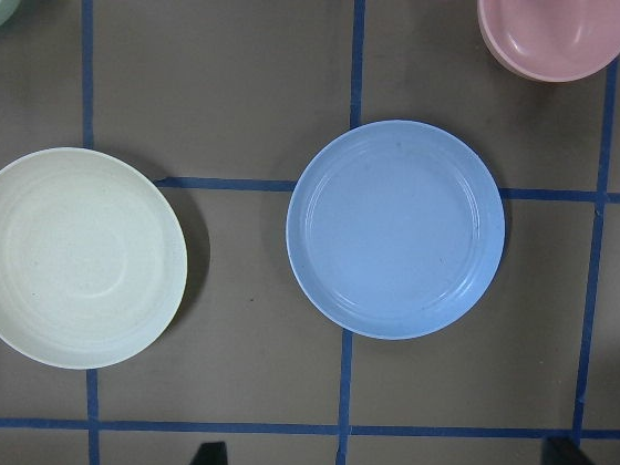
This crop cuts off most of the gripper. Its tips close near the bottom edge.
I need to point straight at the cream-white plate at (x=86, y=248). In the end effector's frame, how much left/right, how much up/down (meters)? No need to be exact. Left by 0.26 m / up by 0.04 m.
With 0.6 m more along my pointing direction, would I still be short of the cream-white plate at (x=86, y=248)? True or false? False.
